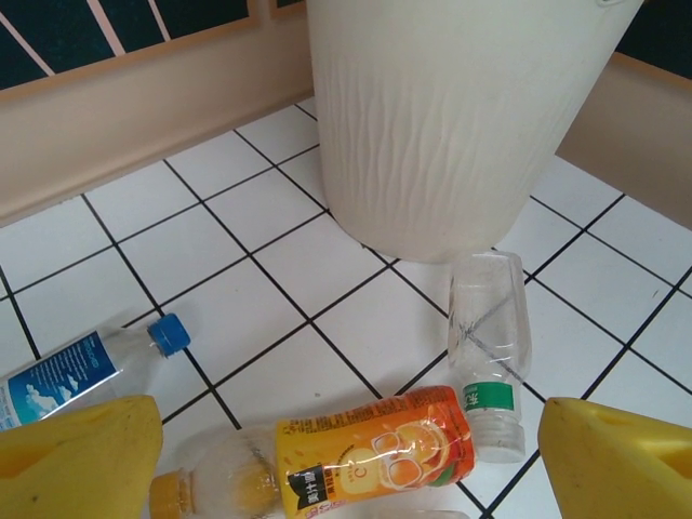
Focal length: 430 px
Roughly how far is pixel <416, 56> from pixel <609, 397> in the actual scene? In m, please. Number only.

0.304

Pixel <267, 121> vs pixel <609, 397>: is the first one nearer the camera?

No

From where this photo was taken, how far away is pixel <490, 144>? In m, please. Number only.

0.306

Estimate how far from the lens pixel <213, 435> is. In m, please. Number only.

0.322

